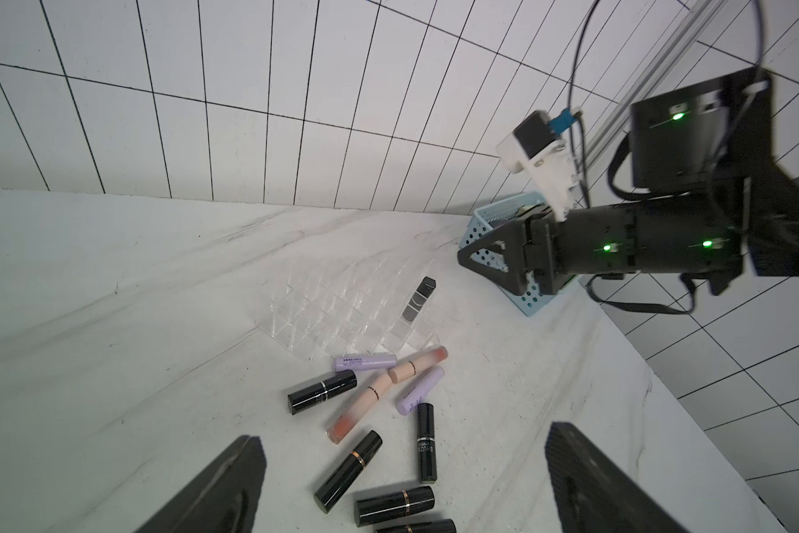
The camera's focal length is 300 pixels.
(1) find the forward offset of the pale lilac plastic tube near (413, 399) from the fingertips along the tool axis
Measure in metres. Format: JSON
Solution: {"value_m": 0.201}
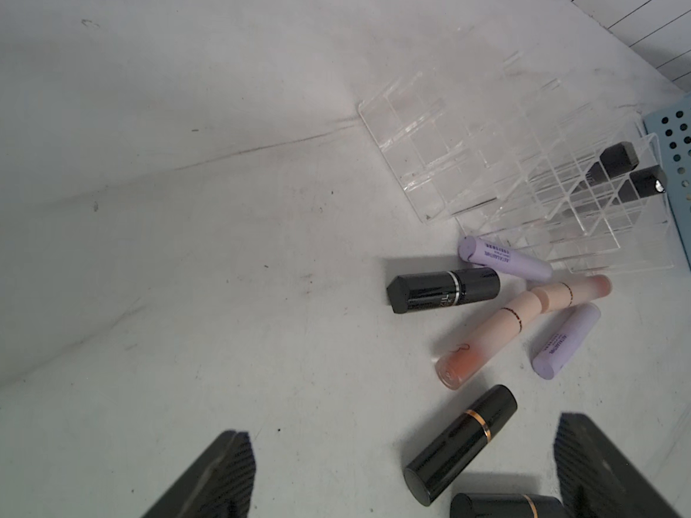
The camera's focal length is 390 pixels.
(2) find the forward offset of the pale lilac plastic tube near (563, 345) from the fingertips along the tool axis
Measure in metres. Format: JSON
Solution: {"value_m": 0.160}
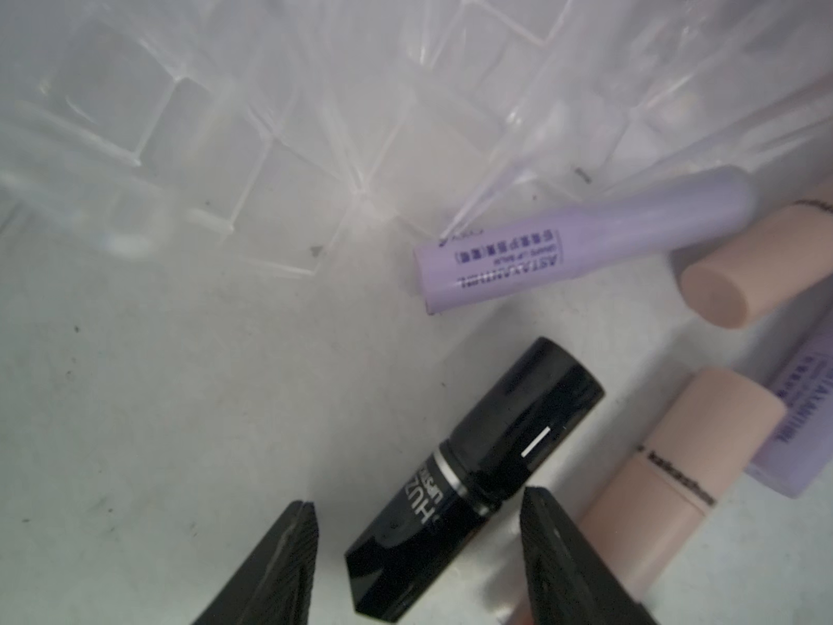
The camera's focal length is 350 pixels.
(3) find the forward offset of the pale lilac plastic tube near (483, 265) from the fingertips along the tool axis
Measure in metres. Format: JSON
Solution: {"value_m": 0.018}
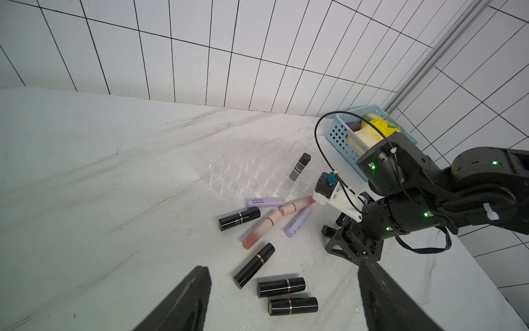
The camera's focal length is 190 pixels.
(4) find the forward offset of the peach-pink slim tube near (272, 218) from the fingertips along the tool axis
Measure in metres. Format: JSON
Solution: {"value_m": 0.216}
